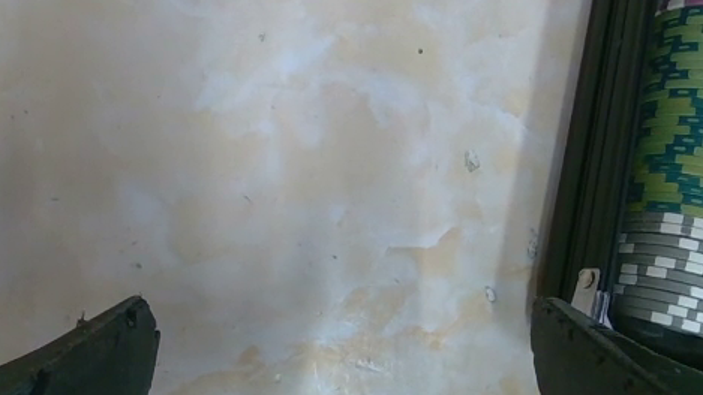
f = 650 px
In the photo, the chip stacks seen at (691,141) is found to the right of the gripper.
